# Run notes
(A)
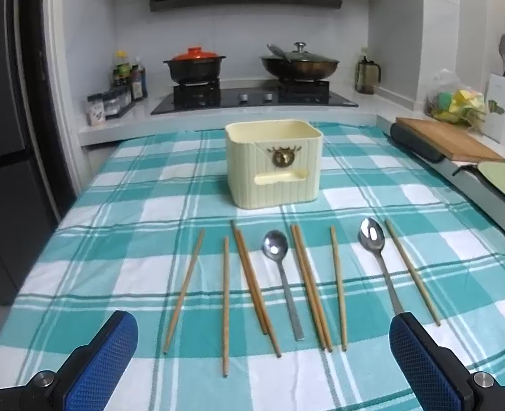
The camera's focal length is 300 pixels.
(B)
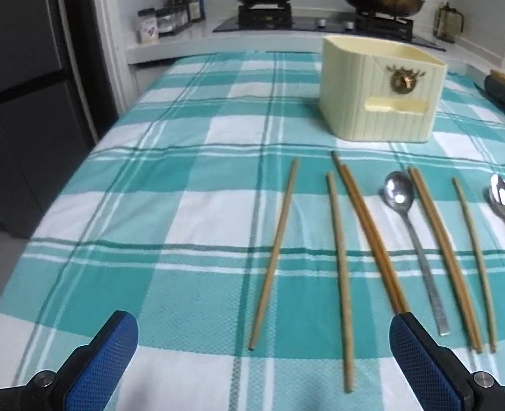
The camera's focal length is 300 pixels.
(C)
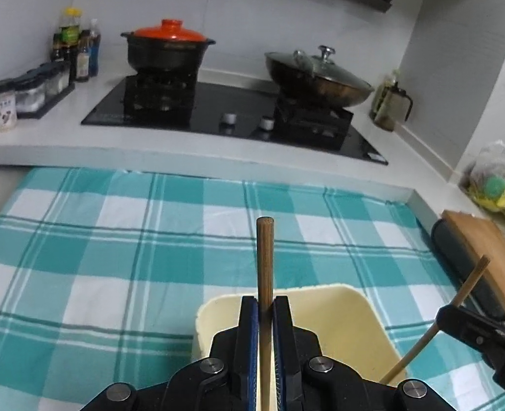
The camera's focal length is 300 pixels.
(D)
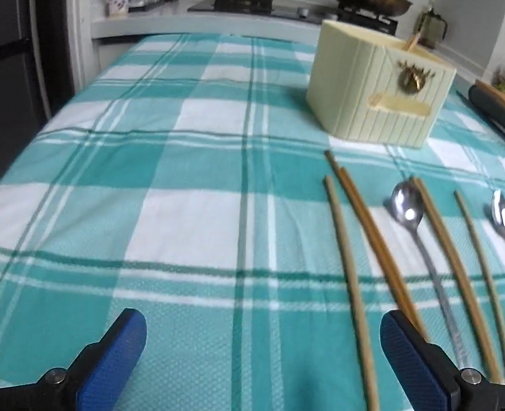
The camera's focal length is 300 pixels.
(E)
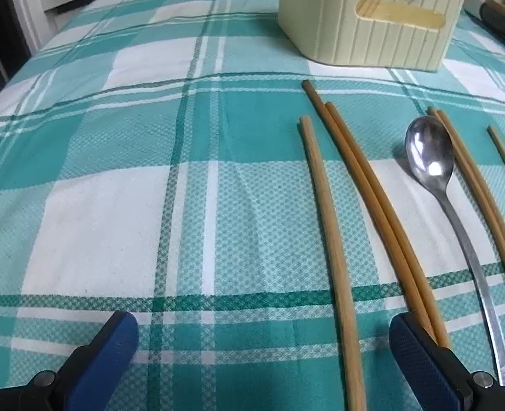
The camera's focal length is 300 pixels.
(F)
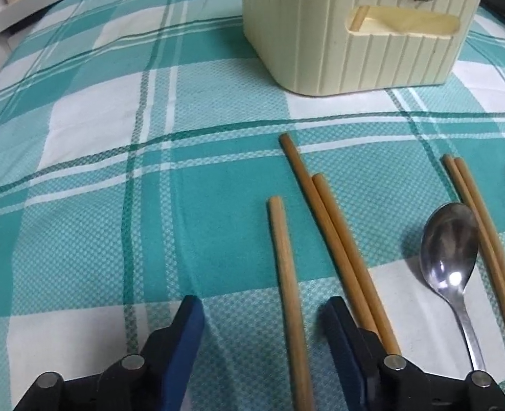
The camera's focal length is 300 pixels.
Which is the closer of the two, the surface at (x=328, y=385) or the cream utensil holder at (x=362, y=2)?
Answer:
The surface at (x=328, y=385)
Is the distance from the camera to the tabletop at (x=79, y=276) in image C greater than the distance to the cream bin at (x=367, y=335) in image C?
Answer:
Yes
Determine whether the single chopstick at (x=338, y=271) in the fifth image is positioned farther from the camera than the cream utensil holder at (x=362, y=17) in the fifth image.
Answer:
No
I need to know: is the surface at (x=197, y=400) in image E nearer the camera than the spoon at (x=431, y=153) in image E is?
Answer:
Yes
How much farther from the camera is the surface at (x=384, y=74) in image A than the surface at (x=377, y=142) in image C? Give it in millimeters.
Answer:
356 millimeters
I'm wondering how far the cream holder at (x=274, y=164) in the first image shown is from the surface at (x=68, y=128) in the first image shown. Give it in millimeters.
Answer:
721 millimeters
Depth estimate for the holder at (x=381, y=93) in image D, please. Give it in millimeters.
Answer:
299 millimeters
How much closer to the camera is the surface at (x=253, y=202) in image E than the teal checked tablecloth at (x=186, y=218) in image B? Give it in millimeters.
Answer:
141 millimeters
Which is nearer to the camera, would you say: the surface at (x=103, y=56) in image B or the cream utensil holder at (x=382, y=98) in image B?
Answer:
The cream utensil holder at (x=382, y=98) in image B
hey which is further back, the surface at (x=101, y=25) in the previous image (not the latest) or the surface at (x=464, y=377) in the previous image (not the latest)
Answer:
The surface at (x=101, y=25) in the previous image (not the latest)
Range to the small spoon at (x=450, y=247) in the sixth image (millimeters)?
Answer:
108 millimeters
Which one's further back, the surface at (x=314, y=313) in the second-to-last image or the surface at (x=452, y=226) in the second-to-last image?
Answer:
The surface at (x=452, y=226) in the second-to-last image
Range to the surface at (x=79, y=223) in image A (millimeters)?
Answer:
505 millimeters
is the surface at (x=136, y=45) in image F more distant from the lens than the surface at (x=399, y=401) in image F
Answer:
Yes
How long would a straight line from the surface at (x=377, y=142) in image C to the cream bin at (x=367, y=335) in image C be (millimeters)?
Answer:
758 millimeters
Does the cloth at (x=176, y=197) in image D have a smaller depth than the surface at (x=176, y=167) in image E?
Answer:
No
